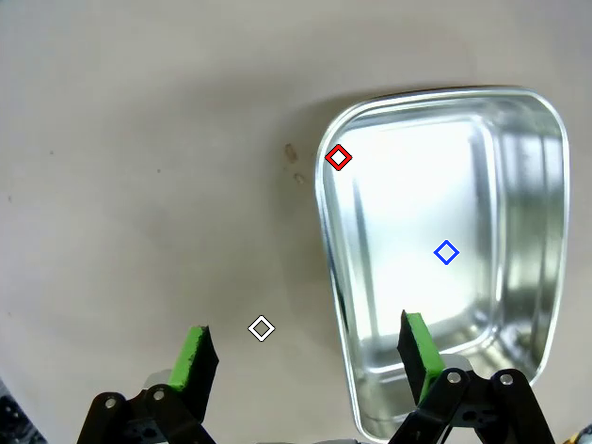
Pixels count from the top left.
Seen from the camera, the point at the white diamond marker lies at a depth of 20.4 cm.
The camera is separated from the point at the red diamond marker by 17.9 cm.
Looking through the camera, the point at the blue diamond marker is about 19.8 cm away.
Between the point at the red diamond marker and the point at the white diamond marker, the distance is 11.3 cm.
